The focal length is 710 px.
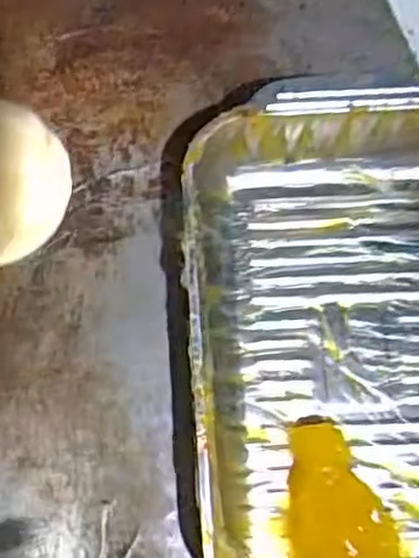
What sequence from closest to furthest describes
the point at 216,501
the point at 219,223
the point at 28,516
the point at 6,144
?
the point at 6,144 → the point at 216,501 → the point at 28,516 → the point at 219,223

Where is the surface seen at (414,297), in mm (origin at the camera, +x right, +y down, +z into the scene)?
(175, 15, 634)

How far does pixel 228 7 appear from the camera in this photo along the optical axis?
690 millimetres

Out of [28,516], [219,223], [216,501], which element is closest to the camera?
[216,501]

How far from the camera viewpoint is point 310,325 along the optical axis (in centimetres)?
62.0

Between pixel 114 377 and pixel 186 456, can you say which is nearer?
pixel 186 456

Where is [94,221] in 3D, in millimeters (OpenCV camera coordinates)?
(-102, -50, 621)

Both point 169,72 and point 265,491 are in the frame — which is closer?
point 265,491

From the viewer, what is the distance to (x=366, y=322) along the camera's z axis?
0.626m

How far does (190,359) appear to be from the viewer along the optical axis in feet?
1.756

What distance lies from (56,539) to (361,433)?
259 millimetres

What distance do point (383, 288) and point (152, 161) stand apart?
0.230m

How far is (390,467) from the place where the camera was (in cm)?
59.9

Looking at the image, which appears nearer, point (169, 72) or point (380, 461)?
point (380, 461)

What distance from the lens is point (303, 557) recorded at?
553mm

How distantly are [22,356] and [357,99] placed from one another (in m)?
0.350

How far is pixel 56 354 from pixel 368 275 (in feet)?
0.907

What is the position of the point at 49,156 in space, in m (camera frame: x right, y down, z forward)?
(-0.080, -0.061, 0.349)

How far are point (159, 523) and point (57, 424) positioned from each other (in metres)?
0.112

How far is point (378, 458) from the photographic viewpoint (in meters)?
0.599

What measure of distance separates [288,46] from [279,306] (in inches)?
9.84

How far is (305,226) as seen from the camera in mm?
638

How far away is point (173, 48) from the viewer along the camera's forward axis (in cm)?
67.4
